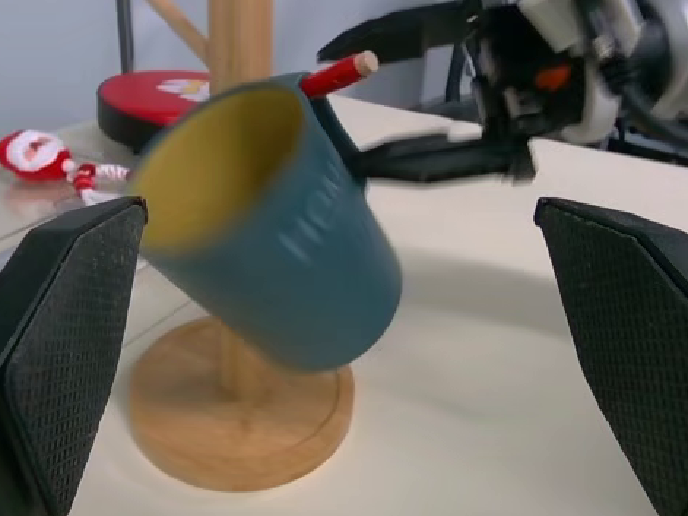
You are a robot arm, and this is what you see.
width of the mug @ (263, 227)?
8 cm
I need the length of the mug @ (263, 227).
12 cm
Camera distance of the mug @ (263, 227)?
19 cm
